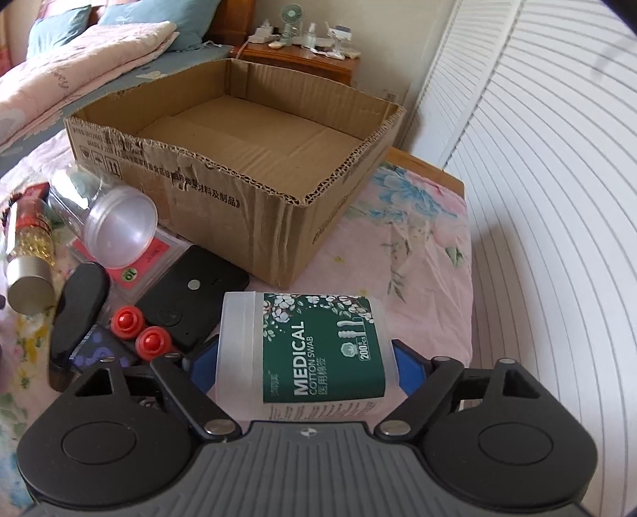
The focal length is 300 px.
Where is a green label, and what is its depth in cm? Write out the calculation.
Position in the image: (321, 350)
Opposite edges: (262, 348), (379, 348)
Span in pixels = 379 - 262 = 117 px
Real span: about 5.0 cm
Depth = focal length * real span / span in pixels = 300 * 5.0 / 117 = 12.8 cm
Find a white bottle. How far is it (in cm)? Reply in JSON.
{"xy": [286, 365], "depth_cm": 11.5}
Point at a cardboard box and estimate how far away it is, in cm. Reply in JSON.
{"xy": [251, 158], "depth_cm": 25.9}
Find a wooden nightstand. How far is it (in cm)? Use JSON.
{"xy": [295, 58], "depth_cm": 87.3}
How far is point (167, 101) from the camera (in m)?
0.281
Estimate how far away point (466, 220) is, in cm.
30.0
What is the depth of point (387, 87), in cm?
121.8
